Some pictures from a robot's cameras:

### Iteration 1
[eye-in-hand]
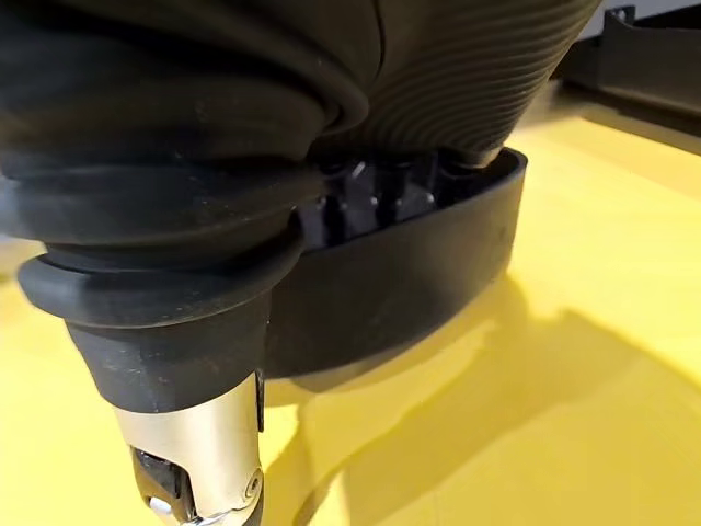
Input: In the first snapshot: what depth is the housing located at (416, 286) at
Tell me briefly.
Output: Depth: 10.7 cm.

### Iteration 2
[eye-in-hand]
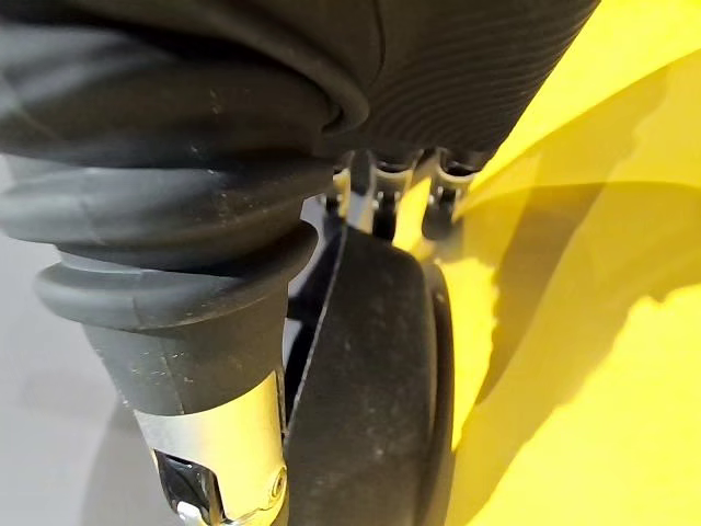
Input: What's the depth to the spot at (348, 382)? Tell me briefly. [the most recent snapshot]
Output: Around 12.2 cm.
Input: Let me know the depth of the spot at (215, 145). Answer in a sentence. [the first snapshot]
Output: It's about 4.9 cm away.
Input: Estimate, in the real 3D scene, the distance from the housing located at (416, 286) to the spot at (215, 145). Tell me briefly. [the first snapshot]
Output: Roughly 7.5 cm in a straight line.
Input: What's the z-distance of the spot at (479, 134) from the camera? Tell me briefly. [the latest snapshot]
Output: About 8.6 cm from the camera.
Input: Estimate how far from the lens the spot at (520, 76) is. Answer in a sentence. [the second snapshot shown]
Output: It's 6.5 cm away.
